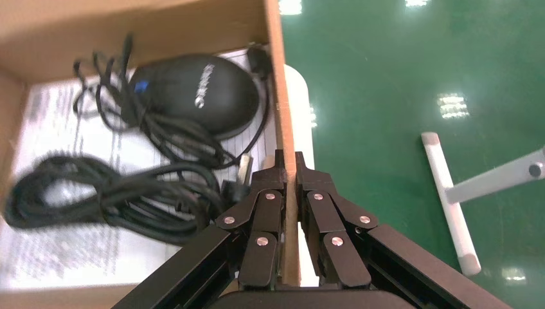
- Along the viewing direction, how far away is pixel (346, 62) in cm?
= 119.8
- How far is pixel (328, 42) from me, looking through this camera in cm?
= 122.8
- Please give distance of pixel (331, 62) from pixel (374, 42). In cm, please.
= 22.3
